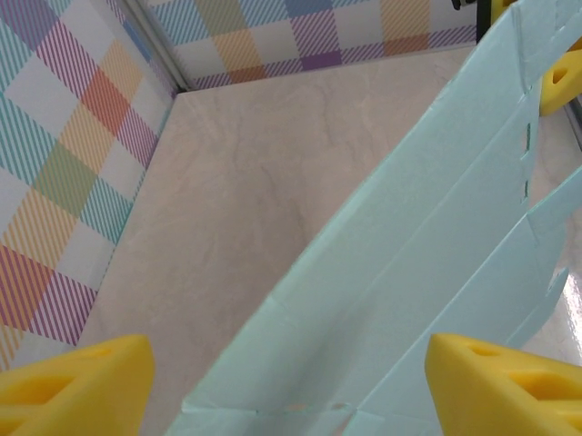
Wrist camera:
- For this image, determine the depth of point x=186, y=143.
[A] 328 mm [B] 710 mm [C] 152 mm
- [B] 710 mm
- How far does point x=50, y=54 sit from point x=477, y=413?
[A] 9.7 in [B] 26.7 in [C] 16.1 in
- [B] 26.7 in
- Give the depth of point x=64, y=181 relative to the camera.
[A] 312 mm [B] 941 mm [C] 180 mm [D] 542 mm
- [D] 542 mm
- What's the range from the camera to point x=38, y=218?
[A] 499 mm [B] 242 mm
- [A] 499 mm
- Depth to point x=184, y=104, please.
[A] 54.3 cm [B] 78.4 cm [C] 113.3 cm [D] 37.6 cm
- [B] 78.4 cm
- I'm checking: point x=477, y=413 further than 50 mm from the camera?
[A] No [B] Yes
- [B] Yes
